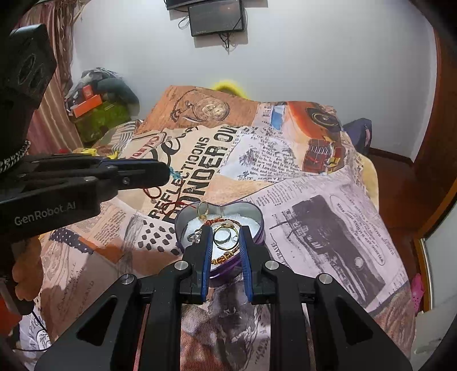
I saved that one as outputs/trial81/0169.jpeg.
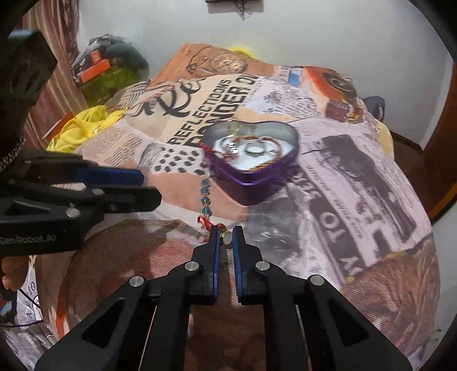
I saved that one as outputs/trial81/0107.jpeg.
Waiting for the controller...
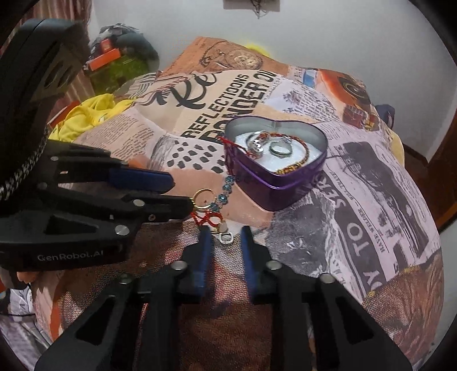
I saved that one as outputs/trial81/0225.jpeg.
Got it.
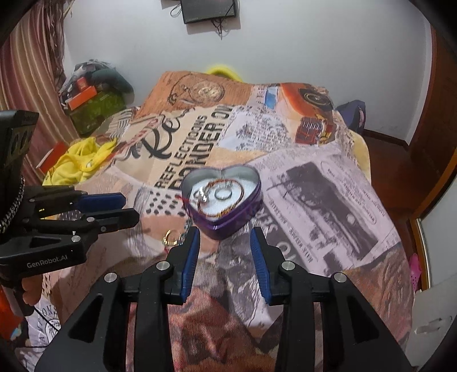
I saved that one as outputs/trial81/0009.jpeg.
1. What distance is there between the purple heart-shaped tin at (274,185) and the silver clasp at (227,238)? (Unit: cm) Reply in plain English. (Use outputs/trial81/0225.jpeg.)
Approximately 5.0 cm.
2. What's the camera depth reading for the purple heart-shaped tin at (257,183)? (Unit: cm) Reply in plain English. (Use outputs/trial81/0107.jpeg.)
The purple heart-shaped tin at (257,183) sits about 13.3 cm away.
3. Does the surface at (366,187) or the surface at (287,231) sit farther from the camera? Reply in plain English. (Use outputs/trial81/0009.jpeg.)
The surface at (366,187) is further away.
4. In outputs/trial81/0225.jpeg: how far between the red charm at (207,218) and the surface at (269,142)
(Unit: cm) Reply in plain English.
Around 9.2 cm, point to point.
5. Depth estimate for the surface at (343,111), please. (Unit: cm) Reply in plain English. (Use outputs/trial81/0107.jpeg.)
The surface at (343,111) sits about 30.1 cm away.
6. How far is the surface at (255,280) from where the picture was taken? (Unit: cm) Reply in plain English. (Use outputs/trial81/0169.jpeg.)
That's 7.3 cm.
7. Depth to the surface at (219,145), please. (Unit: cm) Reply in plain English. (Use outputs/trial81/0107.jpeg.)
Estimated at 17.6 cm.
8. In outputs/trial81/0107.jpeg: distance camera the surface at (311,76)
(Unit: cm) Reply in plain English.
The depth is 49.5 cm.
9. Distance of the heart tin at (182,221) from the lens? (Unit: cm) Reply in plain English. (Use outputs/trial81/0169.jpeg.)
Close to 20.6 cm.
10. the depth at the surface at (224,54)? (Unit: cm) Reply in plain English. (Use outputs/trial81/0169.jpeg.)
Estimated at 105.2 cm.
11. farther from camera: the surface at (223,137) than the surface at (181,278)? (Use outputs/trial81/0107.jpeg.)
yes
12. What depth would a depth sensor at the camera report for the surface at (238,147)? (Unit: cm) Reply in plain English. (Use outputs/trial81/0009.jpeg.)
I'd estimate 32.3 cm.
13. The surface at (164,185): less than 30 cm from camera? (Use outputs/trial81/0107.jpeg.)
yes
